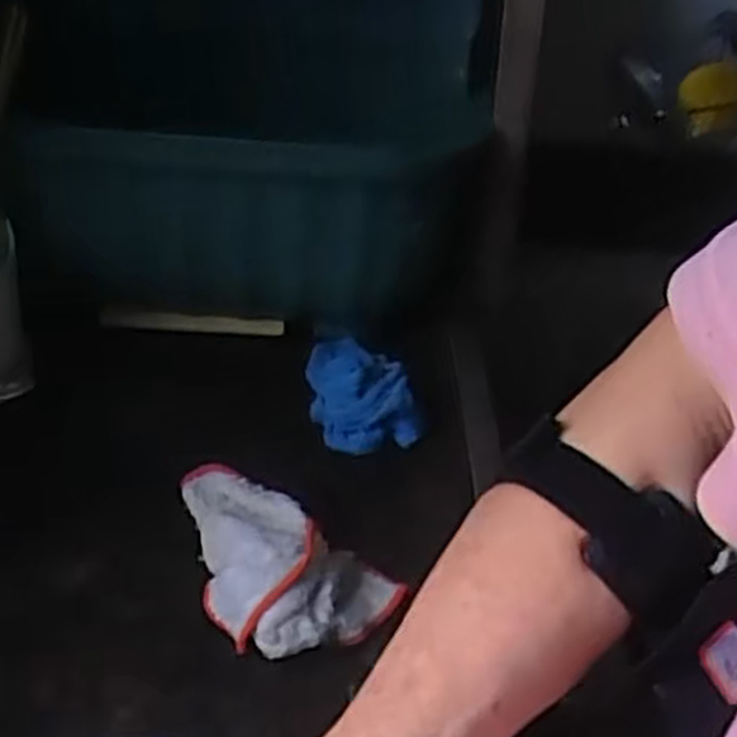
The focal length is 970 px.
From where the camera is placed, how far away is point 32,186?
0.673m

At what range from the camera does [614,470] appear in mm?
334

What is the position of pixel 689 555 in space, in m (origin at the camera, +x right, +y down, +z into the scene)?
(0.102, 0.061, 0.329)

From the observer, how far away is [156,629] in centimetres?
55.0

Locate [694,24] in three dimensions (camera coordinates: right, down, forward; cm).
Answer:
(32.6, -34.9, 106.4)

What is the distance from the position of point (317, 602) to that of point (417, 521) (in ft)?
0.627

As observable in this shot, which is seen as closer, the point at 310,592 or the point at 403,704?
the point at 403,704

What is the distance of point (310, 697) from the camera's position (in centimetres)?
53.2

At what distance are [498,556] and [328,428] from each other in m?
0.374

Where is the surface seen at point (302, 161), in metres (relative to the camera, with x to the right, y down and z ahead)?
(-0.048, -0.142, 0.677)

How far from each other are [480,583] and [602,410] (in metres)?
0.071

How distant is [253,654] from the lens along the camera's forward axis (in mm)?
540

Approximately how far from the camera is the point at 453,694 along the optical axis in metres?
0.313

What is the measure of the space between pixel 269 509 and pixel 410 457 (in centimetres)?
15.8

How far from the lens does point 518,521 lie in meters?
0.337

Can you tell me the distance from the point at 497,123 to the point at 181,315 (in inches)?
11.07

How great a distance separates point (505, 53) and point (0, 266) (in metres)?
0.384

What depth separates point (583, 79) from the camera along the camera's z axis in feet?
3.564

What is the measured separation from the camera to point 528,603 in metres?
0.323
